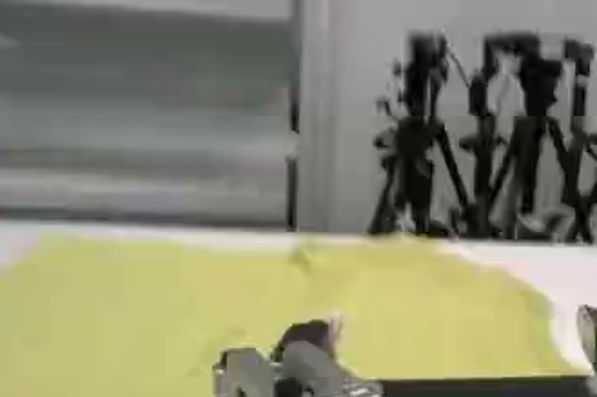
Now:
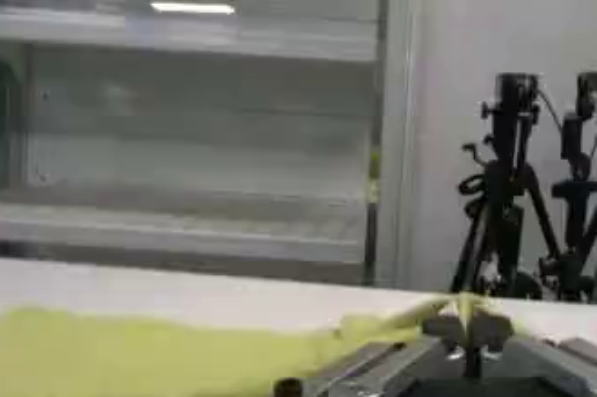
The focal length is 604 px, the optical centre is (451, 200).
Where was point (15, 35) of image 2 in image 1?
out of view
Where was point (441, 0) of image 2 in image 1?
out of view
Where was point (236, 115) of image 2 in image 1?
[144, 71]
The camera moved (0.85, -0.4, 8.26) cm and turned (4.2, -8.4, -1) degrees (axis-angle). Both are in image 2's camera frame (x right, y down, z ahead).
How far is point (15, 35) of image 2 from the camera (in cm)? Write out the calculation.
Same point in image 1: out of view, so can't triangulate
Depth ≈ 105.8 cm
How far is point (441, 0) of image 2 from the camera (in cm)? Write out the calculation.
Same point in image 1: out of view, so can't triangulate
Depth ≈ 162.3 cm
